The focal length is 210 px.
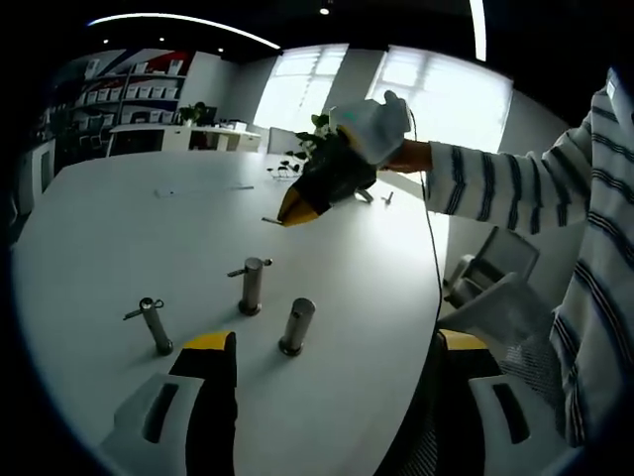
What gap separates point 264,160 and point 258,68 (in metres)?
4.452

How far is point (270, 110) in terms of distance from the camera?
337.2 cm

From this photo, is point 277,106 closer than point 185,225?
No

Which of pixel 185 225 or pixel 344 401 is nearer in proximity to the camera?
pixel 344 401

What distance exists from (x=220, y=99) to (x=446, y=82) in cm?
501.7

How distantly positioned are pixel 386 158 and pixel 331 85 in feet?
10.524

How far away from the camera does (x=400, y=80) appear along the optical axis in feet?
6.569

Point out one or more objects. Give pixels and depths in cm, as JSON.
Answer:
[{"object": "striped sleeve", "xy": [505, 185], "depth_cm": 20.6}]

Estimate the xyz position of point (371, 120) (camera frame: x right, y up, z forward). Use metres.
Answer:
(0.038, 0.115, 0.171)

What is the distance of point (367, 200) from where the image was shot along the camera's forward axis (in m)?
0.911

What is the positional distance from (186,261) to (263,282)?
0.115 metres

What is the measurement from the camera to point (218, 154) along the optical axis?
33.79 inches

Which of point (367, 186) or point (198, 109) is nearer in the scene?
point (367, 186)

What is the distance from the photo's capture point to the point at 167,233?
0.267 m

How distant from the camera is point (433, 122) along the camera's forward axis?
196.0 centimetres

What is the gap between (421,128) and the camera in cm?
206.2

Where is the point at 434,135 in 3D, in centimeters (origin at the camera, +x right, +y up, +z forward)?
(118.6, 124.8, 200.1)

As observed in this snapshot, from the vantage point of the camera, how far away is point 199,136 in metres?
2.730
